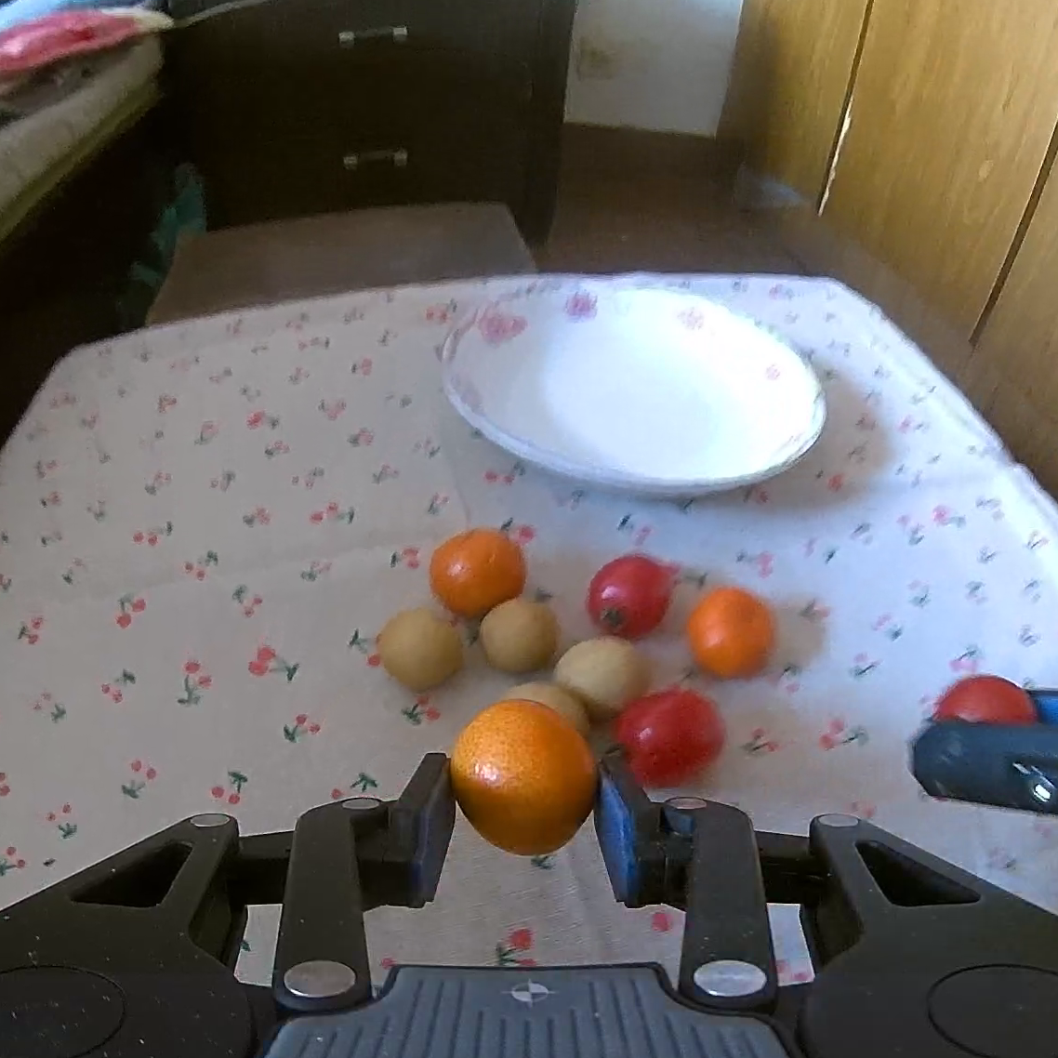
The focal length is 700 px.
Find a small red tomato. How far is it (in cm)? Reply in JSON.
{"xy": [672, 733], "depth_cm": 20.7}
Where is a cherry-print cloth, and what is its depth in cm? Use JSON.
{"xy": [171, 577], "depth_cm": 25.9}
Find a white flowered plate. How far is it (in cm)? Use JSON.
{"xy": [631, 389], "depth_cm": 35.1}
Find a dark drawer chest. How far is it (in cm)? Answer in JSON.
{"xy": [316, 95], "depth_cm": 73.2}
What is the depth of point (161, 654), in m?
0.235
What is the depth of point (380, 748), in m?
0.223
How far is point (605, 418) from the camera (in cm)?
33.4
